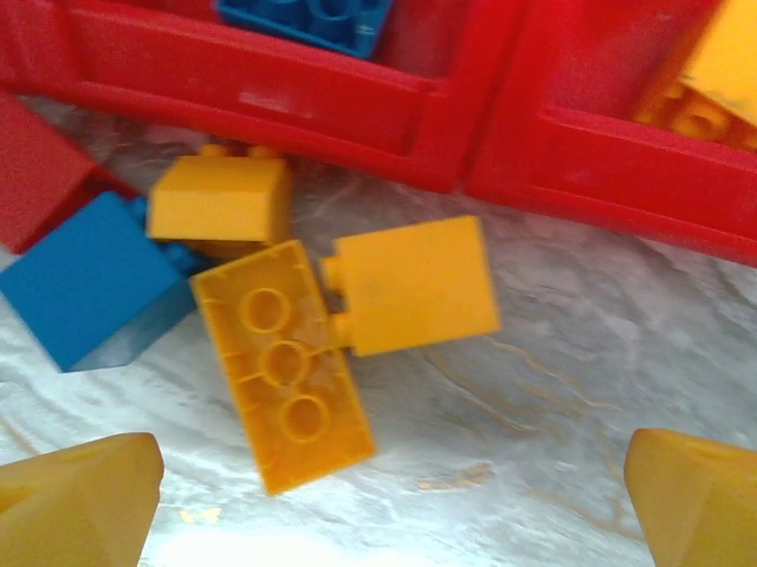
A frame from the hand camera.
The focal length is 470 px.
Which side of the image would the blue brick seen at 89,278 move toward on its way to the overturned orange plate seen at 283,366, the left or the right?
right
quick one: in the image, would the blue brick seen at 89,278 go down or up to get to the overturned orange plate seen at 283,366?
down
